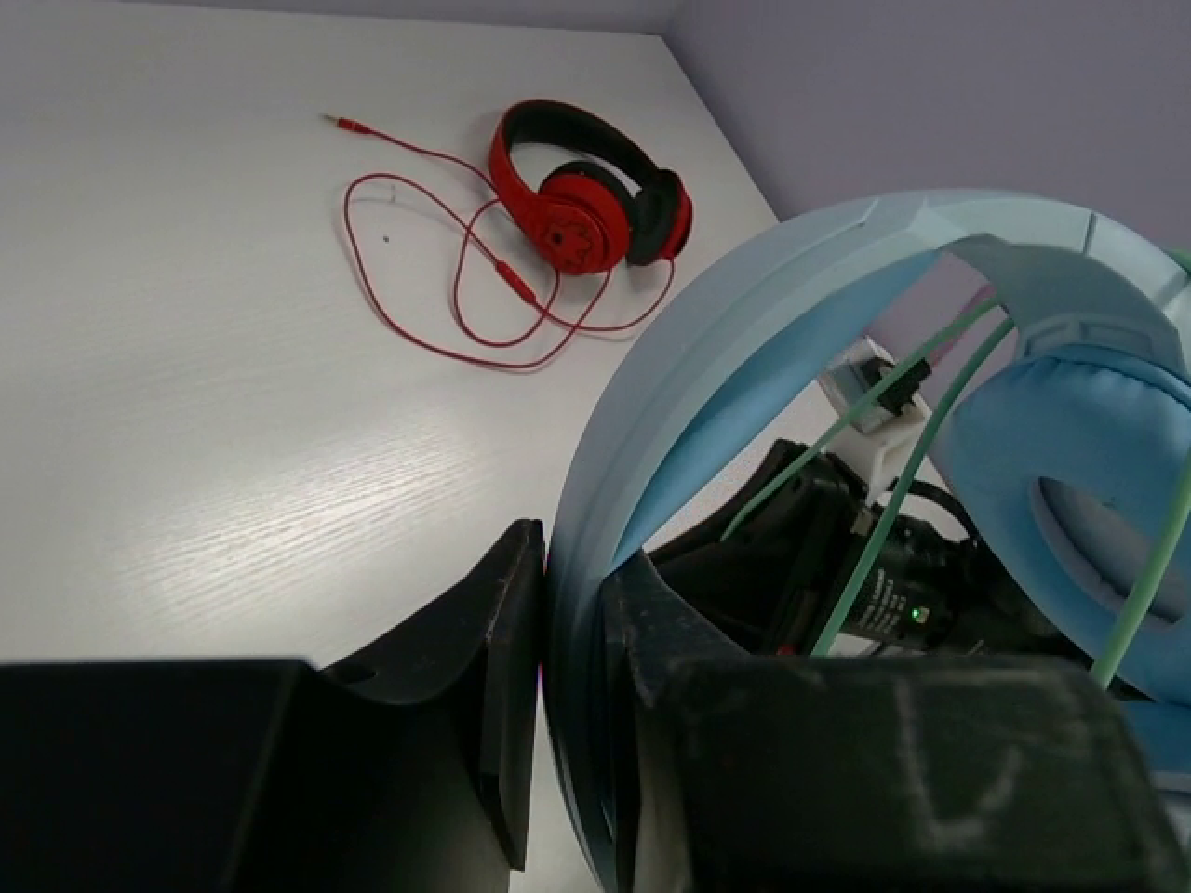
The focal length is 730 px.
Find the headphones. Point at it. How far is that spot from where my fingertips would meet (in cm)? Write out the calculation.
Where the fingertips would meet: pixel (572, 536), depth ~ 14.9 cm
Headphones: pixel (585, 222), depth ~ 56.4 cm
Forward = object depth - fingertip depth = 56.4 - 14.9 = 41.5 cm
Right of the fingertips ~ -0.6 cm
Down from the fingertips ~ -19.8 cm
Distance = sqrt(forward**2 + right**2 + down**2) = sqrt(41.5**2 + (-0.6)**2 + (-19.8)**2) = 46.0 cm
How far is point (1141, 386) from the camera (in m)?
0.142
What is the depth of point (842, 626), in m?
0.321
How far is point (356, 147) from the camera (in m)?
0.570
